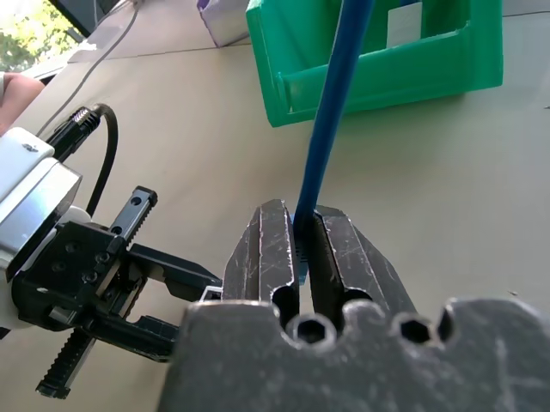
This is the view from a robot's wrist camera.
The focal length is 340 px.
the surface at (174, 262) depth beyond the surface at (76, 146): 2.9 centimetres
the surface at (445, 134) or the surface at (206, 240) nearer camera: the surface at (445, 134)
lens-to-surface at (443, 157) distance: 16.9 centimetres
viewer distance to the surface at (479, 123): 17.1 centimetres
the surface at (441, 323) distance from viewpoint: 5.0 centimetres
